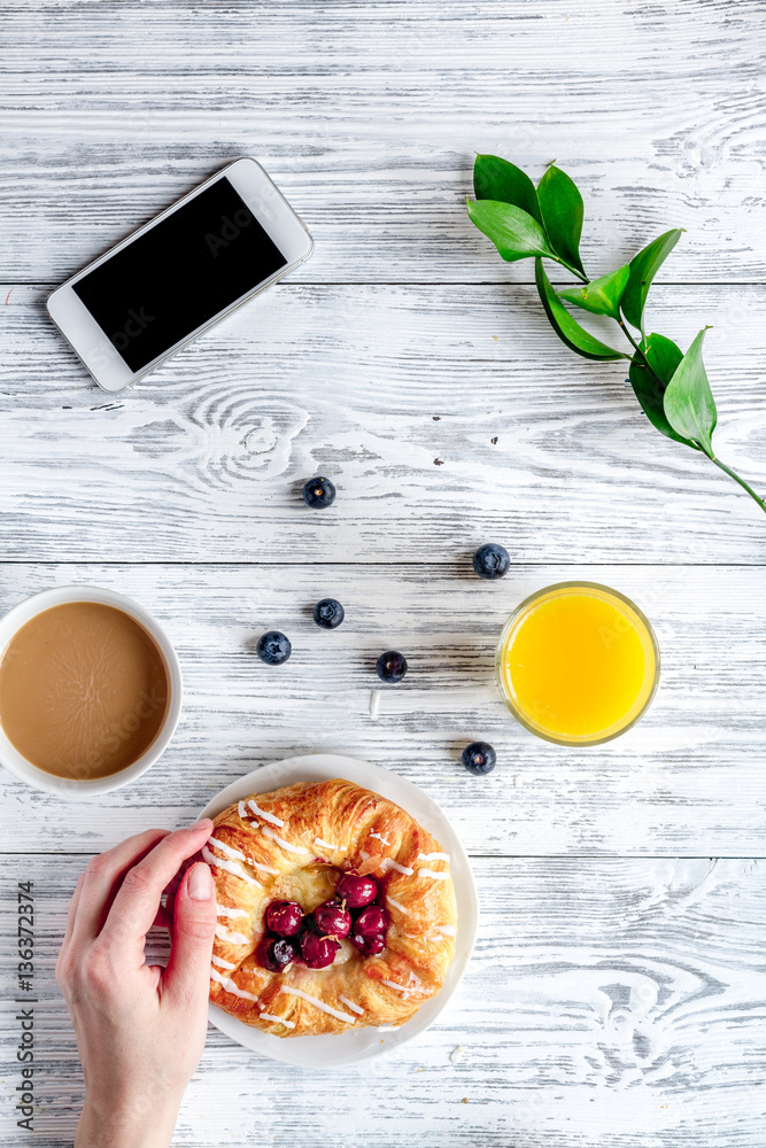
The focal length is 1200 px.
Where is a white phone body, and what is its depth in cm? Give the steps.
Pixel: (217, 243)
Opposite edges: (77, 351), (284, 198)
Apparent size = √((284 − 77)² + (351 − 198)²) = 257 px
Actual size ≈ 12.4 cm
Distance = focal length × actual size ÷ apparent size = 1200 × 12.4 ÷ 257 = 57.9 cm
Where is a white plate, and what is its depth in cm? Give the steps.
Pixel: (464, 898)
Opposite edges: (354, 1063), (363, 762)
Apparent size = √((363 − 354)² + (1063 − 762)²) = 301 px
Actual size ≈ 14.2 cm
Distance = focal length × actual size ÷ apparent size = 1200 × 14.2 ÷ 301 = 56.6 cm
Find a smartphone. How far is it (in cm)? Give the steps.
Pixel: (180, 273)
Opposite edges: (75, 349), (286, 200)
Apparent size = √((286 − 75)² + (349 − 200)²) = 258 px
Actual size ≈ 12.4 cm
Distance = focal length × actual size ÷ apparent size = 1200 × 12.4 ÷ 258 = 57.7 cm
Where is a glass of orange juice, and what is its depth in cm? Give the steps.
Pixel: (578, 664)
Opposite edges: (551, 586), (603, 741)
Apparent size = √((603 − 551)² + (741 − 586)²) = 163 px
Actual size ≈ 7.5 cm
Distance = focal length × actual size ÷ apparent size = 1200 × 7.5 ÷ 163 = 55.2 cm
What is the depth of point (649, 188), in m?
0.584
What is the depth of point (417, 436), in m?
0.586
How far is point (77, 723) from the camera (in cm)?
54.2
